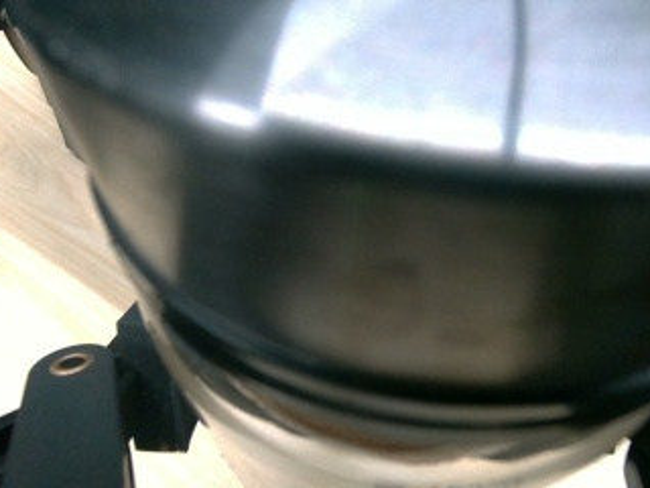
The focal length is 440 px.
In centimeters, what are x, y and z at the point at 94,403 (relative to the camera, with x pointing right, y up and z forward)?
(-3.0, -2.1, 5.7)

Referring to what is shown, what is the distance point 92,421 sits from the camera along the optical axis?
54 mm

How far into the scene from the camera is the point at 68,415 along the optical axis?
0.055 m

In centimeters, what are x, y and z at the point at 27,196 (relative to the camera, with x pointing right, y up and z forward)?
(-21.6, 3.5, 31.5)

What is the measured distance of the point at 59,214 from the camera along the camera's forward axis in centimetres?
30.8

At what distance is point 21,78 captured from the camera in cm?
41.3

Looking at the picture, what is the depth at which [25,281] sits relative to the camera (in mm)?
267

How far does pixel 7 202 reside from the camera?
0.308 meters

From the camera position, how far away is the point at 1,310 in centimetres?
25.1

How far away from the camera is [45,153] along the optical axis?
34.9cm

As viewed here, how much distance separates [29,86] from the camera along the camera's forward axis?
16.00 inches

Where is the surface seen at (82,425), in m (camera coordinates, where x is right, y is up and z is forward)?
(-0.030, -0.023, 0.054)
